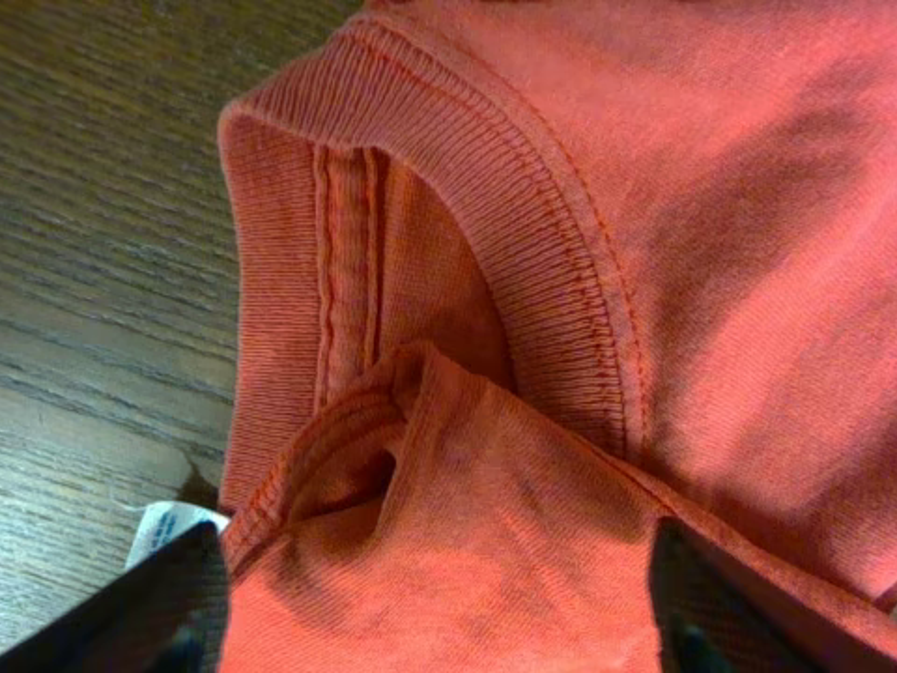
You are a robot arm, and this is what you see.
The lateral correction needed for the collar @ (535, 243) is to the right.
In this image, the depth of the collar @ (535, 243) is roughly 0.11m.
Judging by the wrist camera, the tool tip reaches alignment with the collar @ (535, 243) by moving up.
